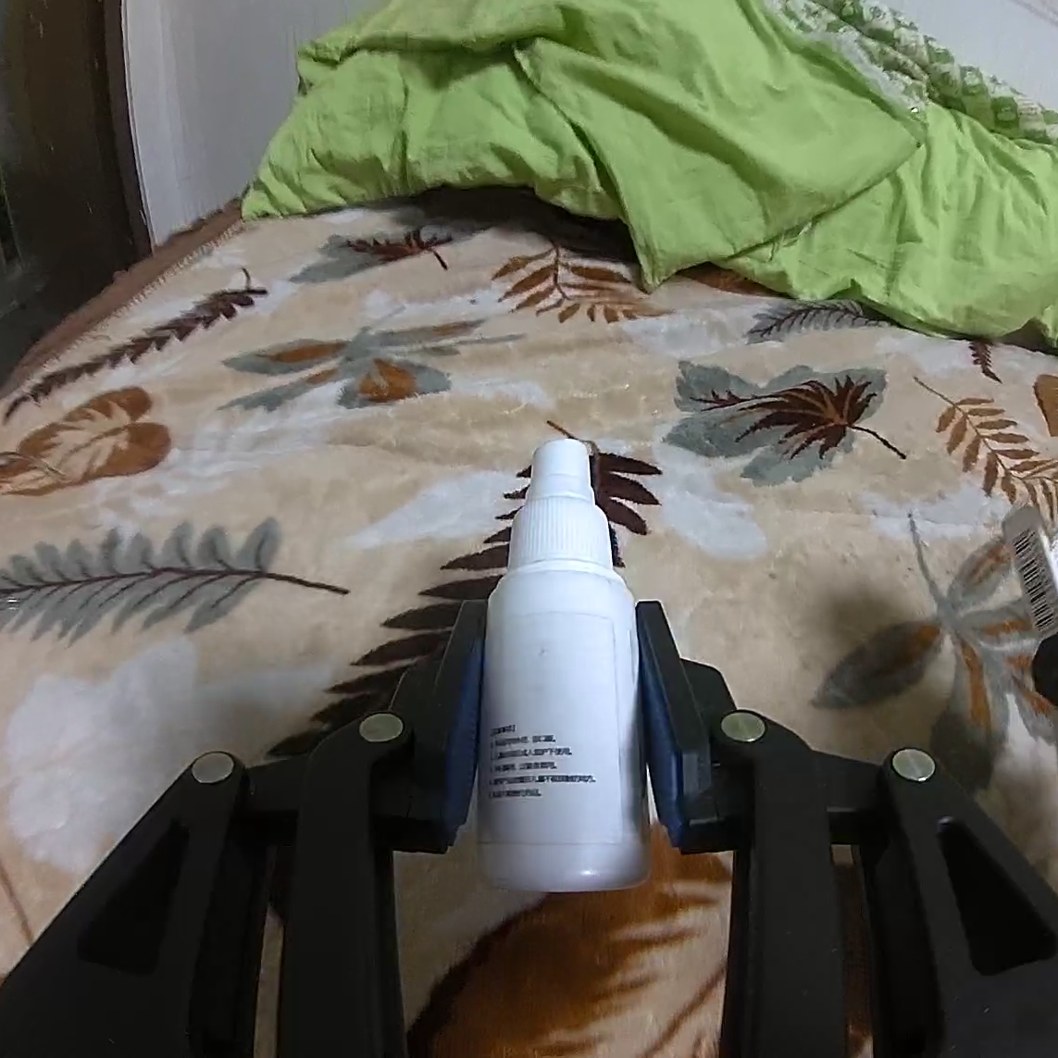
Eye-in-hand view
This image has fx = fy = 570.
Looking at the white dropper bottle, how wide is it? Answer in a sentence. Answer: From the image, the width of the white dropper bottle is estimated at 2.8 cm.
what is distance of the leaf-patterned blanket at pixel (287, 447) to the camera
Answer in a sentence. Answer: The leaf-patterned blanket appears at a camera distance of 25.4 cm.
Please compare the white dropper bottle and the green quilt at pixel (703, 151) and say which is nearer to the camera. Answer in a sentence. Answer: Between the white dropper bottle and the green quilt, the one closer to the camera is the white dropper bottle.
